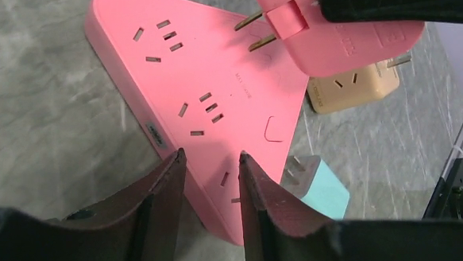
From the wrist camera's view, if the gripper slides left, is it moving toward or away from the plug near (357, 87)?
away from
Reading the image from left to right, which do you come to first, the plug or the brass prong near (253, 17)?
the brass prong
